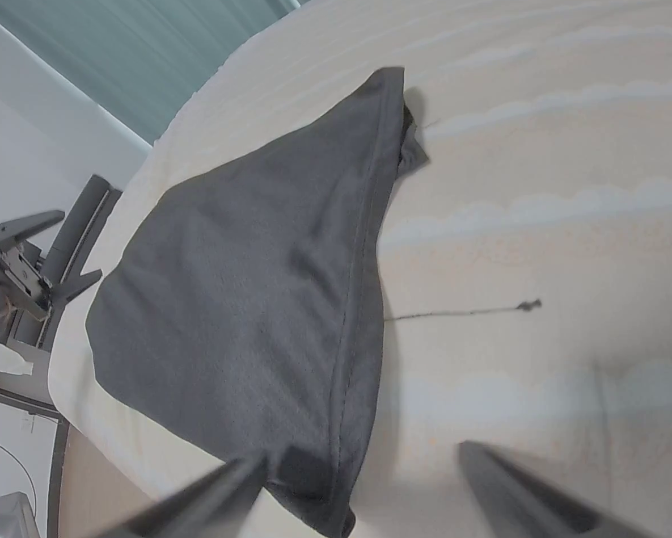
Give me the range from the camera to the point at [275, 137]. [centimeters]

28.1cm

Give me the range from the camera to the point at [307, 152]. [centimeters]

18.8cm

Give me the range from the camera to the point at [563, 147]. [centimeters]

11.3cm

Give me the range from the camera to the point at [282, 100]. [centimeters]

33.4cm

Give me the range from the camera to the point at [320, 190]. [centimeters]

16.8cm

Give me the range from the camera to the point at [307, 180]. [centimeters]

17.6cm

